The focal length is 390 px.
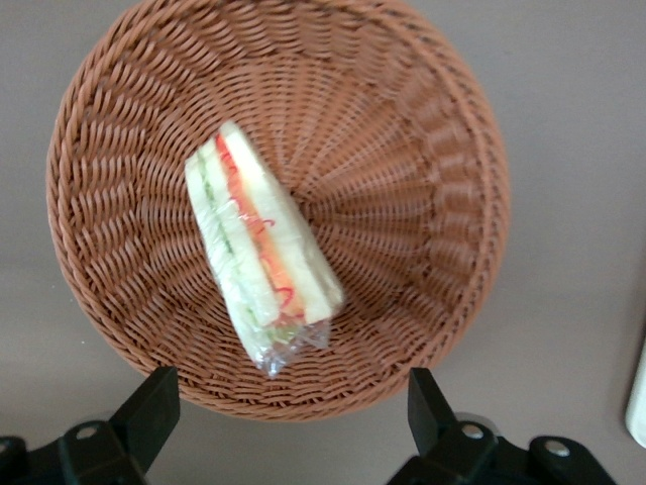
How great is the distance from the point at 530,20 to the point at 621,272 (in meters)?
0.21

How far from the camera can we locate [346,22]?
226mm

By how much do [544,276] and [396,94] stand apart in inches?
7.49

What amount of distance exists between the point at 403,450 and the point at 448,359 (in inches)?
3.99

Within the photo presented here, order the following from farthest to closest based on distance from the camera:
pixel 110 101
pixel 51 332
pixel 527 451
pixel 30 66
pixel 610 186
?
pixel 51 332
pixel 610 186
pixel 30 66
pixel 110 101
pixel 527 451

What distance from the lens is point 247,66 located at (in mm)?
264

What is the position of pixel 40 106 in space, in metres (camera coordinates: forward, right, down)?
(0.281, -0.205, -0.102)

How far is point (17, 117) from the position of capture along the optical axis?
0.28m

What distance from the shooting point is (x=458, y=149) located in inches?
9.85

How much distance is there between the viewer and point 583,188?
0.30 meters

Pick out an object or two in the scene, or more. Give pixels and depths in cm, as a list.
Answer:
- sandwich [257, 254]: 20.8 cm

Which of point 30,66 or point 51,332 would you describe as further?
point 51,332

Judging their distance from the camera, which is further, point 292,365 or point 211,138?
point 292,365

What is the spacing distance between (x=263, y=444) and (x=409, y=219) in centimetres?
24.4

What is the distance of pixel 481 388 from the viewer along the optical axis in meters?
0.34

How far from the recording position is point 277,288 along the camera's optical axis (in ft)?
0.65

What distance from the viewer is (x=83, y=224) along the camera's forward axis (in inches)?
10.27

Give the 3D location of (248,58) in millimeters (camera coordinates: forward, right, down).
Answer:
(263, -52, -128)
